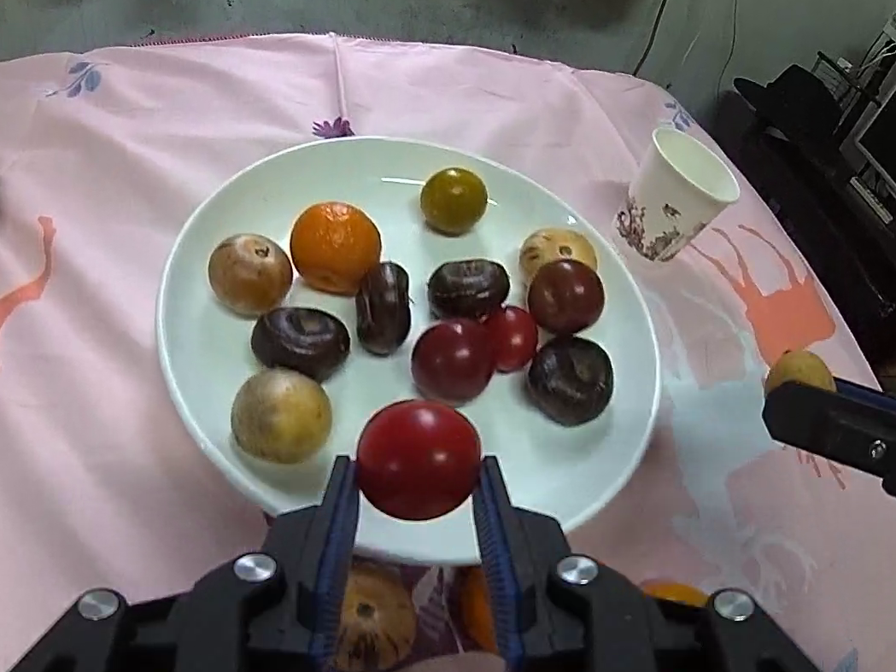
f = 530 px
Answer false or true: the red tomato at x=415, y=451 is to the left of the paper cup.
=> true
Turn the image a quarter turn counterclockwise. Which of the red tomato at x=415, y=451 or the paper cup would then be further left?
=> the paper cup
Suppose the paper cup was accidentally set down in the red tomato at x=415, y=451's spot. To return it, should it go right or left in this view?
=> right
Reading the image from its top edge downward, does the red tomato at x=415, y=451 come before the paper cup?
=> no
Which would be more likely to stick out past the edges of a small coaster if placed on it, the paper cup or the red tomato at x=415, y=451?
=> the paper cup
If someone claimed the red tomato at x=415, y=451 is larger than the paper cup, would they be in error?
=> yes
